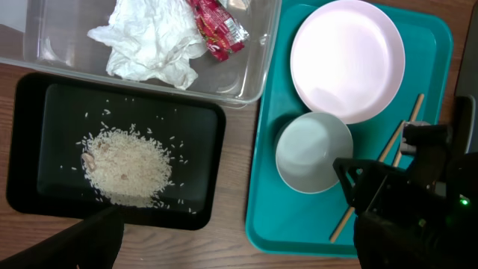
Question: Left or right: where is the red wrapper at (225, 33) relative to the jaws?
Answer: Left, no doubt.

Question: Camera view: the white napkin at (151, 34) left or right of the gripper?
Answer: The answer is left.

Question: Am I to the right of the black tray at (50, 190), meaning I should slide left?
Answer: Yes.

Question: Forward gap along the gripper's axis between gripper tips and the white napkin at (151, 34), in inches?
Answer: 11.2 inches in the pointing direction.

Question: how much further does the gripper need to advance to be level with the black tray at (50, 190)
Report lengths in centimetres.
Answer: 21.5 centimetres forward.

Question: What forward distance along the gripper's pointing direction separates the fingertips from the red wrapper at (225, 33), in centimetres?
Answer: The red wrapper at (225, 33): 29.8 centimetres.

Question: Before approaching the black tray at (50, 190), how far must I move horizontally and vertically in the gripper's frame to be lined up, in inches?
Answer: It's 11.2 inches left and 6.3 inches down in the gripper's frame.

